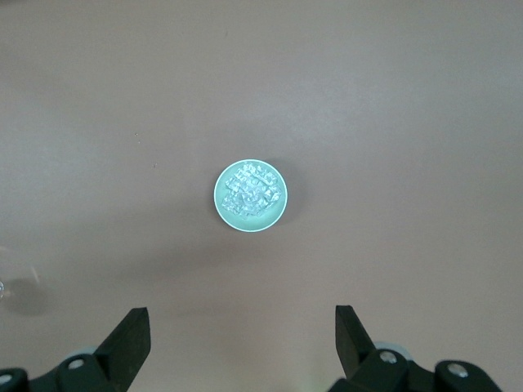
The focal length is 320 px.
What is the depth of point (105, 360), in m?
0.112
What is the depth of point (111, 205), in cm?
63.5
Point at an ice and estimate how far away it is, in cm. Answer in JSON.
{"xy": [250, 193], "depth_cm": 60.1}
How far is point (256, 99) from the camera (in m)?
0.604
